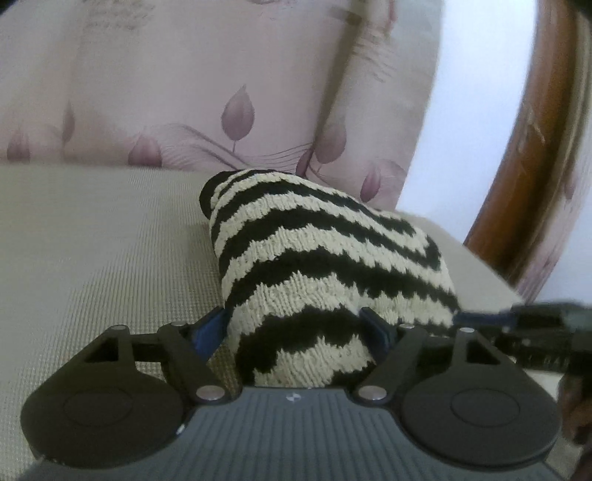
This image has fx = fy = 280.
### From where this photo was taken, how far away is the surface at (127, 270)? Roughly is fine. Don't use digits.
One hundred seventy-one millimetres

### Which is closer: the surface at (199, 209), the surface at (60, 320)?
The surface at (60, 320)

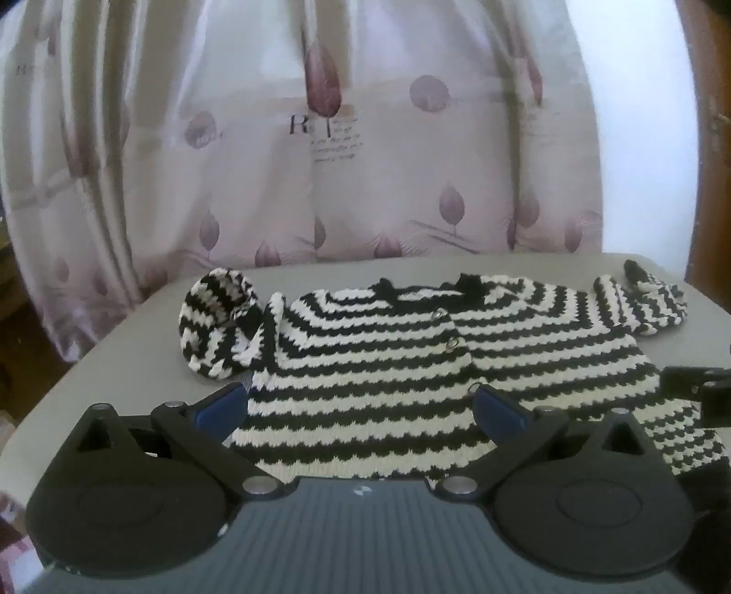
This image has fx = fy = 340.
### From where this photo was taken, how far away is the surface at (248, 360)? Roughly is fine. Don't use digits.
Three hundred thirty-three millimetres

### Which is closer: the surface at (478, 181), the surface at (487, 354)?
The surface at (487, 354)

